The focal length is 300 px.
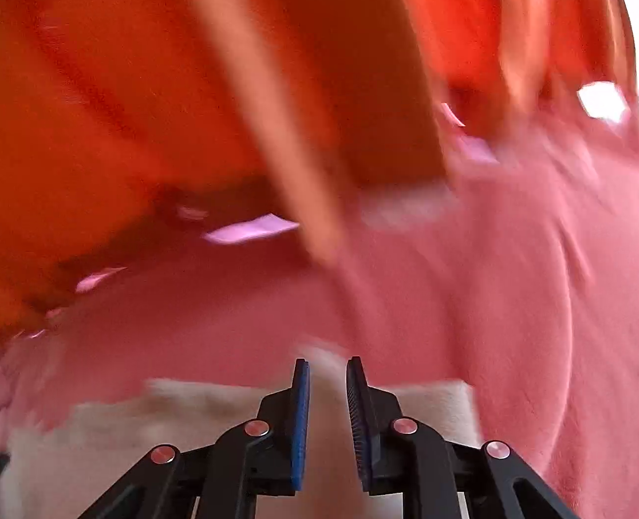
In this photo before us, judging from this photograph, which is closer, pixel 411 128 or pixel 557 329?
pixel 557 329

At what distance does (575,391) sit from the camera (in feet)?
0.424

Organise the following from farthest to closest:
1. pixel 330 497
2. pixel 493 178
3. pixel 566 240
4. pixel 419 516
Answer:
pixel 493 178 → pixel 566 240 → pixel 330 497 → pixel 419 516

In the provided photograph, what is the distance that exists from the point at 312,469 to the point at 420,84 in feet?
1.156

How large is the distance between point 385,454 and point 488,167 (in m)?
0.347

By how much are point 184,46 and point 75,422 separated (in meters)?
0.413

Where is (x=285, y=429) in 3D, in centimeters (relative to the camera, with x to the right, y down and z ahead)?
(-1.0, 4.9, 7.8)

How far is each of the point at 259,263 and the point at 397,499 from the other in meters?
0.247

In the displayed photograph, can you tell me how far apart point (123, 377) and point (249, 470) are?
26.5 cm

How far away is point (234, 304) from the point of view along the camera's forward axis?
0.275m

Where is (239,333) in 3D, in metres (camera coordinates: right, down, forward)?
(-0.068, 0.061, 0.246)

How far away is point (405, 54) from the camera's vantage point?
25.4cm

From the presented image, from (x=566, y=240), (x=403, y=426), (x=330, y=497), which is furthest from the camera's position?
(x=566, y=240)

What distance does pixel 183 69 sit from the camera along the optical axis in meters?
0.269

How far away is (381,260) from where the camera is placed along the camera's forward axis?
0.258 m

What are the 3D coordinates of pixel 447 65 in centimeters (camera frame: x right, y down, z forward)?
(18.6, -29.3, 35.8)

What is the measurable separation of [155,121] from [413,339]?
1.208ft

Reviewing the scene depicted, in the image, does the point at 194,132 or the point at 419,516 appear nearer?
the point at 419,516

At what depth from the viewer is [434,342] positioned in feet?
0.630

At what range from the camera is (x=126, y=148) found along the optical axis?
13.02 inches

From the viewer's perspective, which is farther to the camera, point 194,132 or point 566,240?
point 194,132

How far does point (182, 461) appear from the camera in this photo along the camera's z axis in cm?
6.3

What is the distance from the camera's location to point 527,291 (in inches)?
7.68
